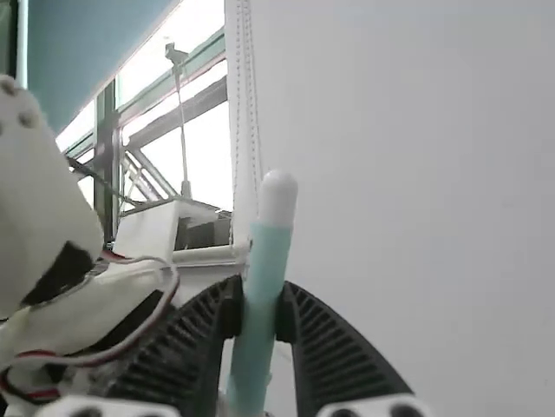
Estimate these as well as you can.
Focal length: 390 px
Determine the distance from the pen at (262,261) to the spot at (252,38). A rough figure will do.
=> 26 inches
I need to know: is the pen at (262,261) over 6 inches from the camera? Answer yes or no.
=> No
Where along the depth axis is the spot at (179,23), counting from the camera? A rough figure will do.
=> 51 inches
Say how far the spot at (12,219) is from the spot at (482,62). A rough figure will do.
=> 17 inches
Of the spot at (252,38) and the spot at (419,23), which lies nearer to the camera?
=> The spot at (419,23)
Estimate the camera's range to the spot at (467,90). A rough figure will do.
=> 16 inches
